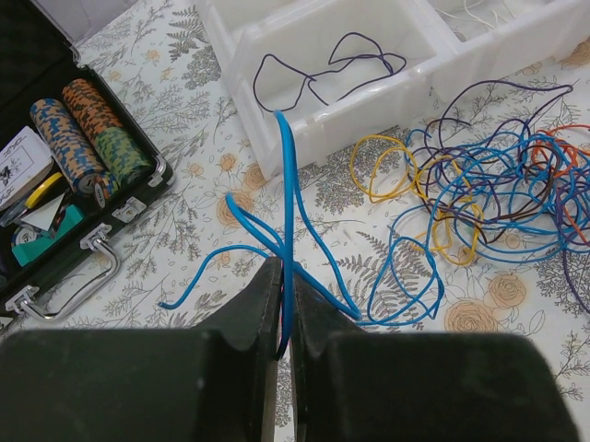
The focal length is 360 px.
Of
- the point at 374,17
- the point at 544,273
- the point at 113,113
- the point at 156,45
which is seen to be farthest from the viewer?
the point at 156,45

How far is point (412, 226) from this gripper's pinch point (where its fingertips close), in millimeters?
210

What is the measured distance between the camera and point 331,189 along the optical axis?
354mm

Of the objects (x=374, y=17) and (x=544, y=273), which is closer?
(x=544, y=273)

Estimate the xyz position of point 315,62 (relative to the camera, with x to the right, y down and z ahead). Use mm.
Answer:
(29, -167, 371)

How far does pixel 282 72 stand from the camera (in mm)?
371

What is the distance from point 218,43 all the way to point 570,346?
429 mm

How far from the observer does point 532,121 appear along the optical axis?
33.2 cm

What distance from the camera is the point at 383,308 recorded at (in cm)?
30.8

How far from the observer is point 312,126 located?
11.53 inches

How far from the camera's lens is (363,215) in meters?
0.338

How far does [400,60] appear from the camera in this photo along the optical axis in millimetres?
340

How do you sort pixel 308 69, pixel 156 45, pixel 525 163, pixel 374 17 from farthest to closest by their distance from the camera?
pixel 156 45 → pixel 308 69 → pixel 374 17 → pixel 525 163

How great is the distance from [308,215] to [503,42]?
218 millimetres

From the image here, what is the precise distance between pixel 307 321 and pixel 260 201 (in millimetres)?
288

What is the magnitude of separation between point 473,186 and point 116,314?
35.5cm

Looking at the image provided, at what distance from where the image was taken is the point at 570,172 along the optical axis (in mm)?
302

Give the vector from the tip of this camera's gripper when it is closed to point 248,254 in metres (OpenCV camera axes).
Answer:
(-0.037, 0.011, 0.202)

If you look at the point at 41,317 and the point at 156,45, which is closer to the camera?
the point at 41,317

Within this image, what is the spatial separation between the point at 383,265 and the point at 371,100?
0.461 feet

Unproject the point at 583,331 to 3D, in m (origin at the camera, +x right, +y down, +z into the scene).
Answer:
(0.224, 0.082, 0.271)

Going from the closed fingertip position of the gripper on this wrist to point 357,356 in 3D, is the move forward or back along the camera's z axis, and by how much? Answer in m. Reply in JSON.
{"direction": "back", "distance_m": 0.112}

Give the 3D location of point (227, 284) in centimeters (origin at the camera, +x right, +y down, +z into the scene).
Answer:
(-5.8, 5.7, 34.5)

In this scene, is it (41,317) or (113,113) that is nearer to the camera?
(41,317)

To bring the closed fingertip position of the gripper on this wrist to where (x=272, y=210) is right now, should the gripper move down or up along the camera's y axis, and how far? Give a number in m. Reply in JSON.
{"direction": "up", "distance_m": 0.032}

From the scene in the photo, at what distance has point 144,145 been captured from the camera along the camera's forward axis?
0.382 meters

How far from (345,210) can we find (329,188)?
0.028 metres
